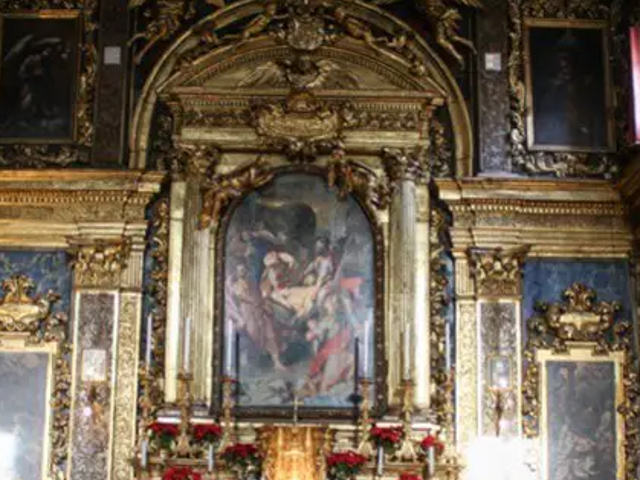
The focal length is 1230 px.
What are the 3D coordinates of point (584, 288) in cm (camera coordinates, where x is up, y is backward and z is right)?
(-68, -1720, 369)

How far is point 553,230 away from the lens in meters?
17.3

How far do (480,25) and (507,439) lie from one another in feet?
19.8

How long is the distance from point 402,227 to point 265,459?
12.4 ft

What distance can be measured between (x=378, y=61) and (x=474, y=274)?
11.2ft

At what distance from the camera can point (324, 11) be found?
59.6 feet

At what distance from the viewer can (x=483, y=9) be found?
18.1 metres

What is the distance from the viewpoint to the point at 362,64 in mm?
17992

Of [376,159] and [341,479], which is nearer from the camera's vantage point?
[341,479]

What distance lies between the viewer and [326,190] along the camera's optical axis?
57.7ft

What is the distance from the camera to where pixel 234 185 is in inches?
684

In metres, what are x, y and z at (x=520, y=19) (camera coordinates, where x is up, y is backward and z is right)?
(3.21, -18.16, 2.91)

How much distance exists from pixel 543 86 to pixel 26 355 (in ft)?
27.1

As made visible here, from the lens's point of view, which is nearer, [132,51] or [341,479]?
[341,479]

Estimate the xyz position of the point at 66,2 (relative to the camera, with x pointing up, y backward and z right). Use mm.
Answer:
(3455, -18070, -3699)

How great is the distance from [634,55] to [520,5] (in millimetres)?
1859

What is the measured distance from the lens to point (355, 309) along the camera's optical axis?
17.1 meters

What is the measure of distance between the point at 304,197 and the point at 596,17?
16.5 feet

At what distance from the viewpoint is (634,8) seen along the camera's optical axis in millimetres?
17686

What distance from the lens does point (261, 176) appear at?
17.4 meters
